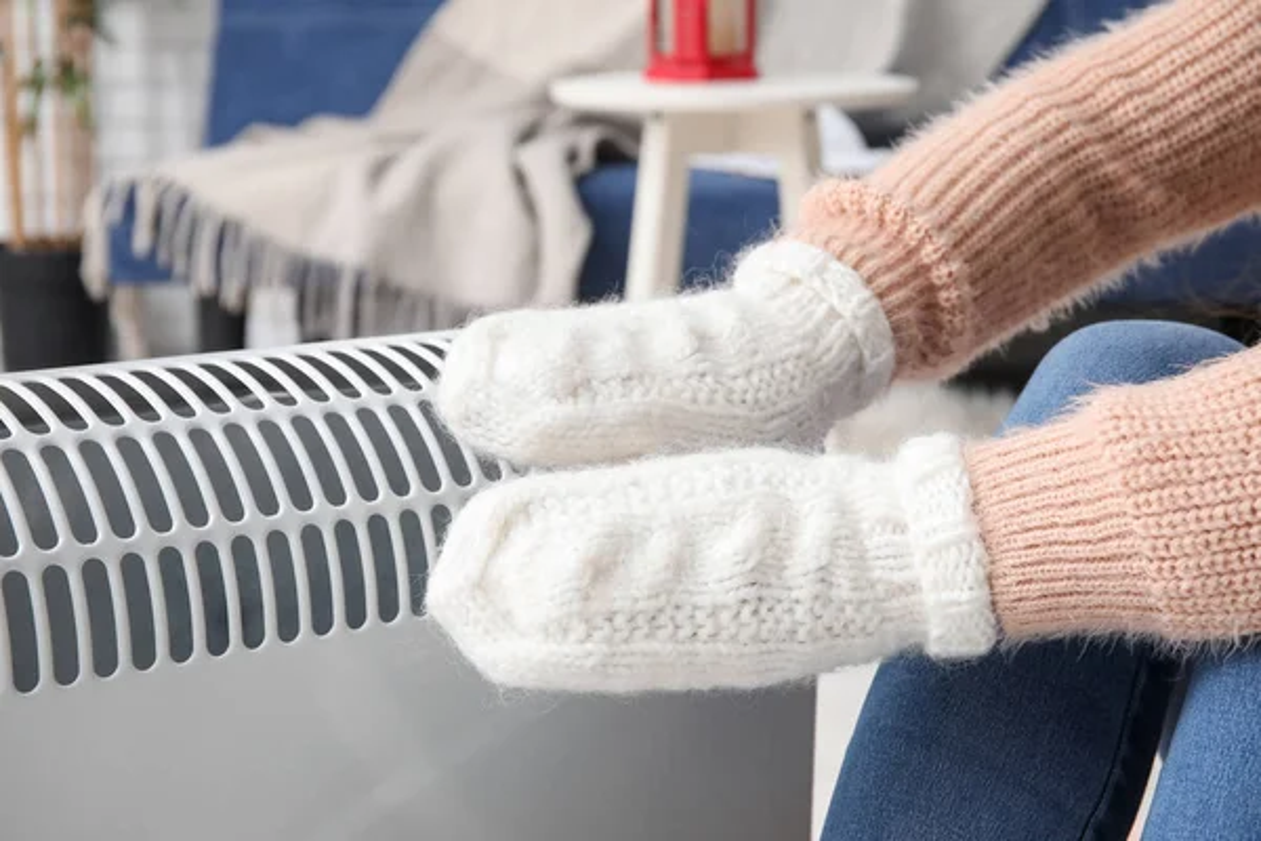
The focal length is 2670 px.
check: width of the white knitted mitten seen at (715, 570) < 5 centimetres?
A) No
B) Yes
A)
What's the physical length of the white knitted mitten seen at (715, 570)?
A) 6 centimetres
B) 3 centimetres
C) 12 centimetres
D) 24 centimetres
D)
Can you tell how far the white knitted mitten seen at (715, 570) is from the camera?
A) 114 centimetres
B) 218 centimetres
A)
